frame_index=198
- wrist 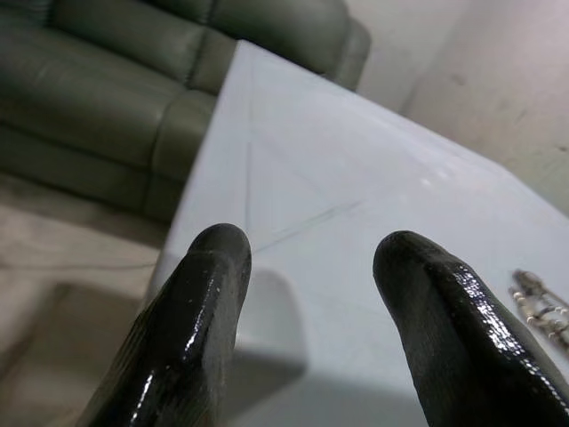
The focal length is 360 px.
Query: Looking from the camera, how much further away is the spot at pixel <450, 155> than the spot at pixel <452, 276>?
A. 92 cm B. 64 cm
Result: B
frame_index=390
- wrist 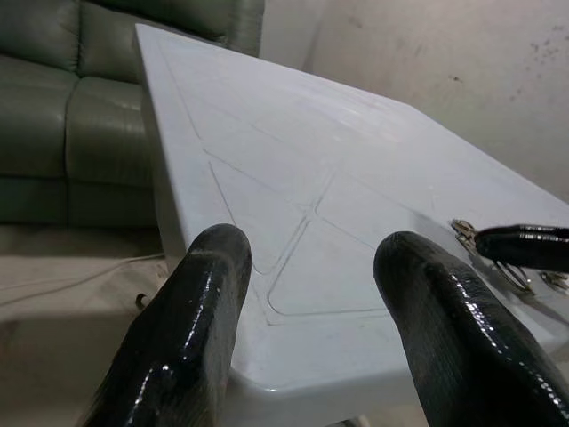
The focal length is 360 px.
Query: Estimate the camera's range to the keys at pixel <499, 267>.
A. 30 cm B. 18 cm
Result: A
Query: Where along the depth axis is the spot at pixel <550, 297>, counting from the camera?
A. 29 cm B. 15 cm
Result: A
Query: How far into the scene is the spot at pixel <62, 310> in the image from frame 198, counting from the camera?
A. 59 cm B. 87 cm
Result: B
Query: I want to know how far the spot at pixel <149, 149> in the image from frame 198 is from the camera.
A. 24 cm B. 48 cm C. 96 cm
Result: C
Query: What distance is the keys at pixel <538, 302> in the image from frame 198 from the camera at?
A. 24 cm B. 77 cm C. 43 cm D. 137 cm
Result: A
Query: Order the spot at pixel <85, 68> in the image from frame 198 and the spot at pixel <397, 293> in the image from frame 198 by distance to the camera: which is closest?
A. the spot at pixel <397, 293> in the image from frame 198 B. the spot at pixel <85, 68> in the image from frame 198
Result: A
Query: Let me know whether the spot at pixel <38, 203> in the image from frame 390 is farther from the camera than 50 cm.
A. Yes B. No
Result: A
